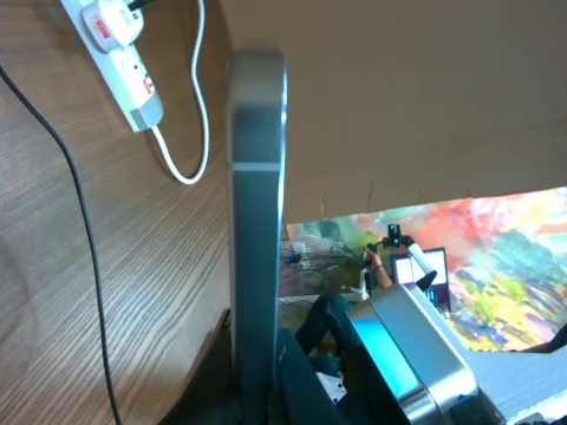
Could you estimate how far the point at (226, 70) is from the camera, in centimetres?
That's 77 centimetres.
Say whether the point at (216, 177) sits closer to the lens than the point at (357, 308) does.
No
The point at (307, 252) is less than 300 centimetres from camera, true?
Yes
I'd like the distance from the camera to the point at (475, 213). Give it in centimetres.
The point at (475, 213) sits about 238 centimetres away.
What's the camera depth reading for the point at (330, 256), in centimetres?
Its depth is about 253 centimetres.
What is the depth value of the point at (334, 231), in centimetres?
About 249 centimetres.
How far does the point at (307, 252) sit from the point at (334, 231), in centimetres?
Roughly 23 centimetres in a straight line.
